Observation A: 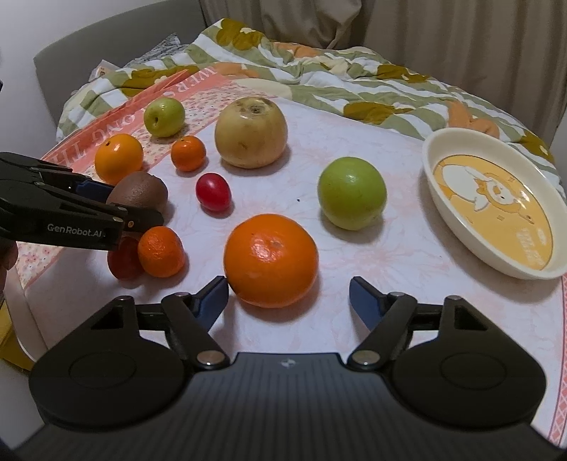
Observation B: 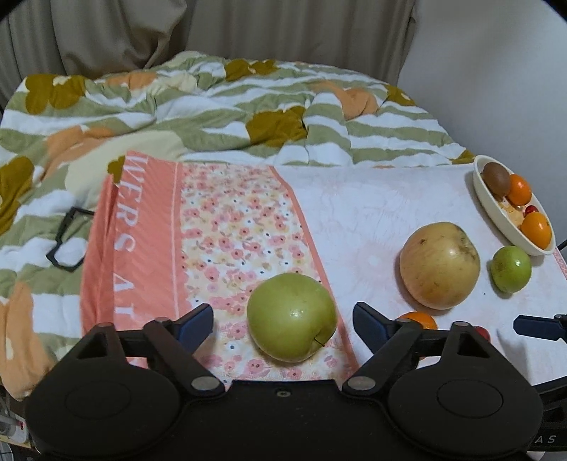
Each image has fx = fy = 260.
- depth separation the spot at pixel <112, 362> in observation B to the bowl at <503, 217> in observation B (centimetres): 18.7
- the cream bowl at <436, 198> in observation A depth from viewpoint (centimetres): 18.7
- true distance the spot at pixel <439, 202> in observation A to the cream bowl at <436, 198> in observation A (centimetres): 0.7
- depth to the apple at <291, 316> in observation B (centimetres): 13.7
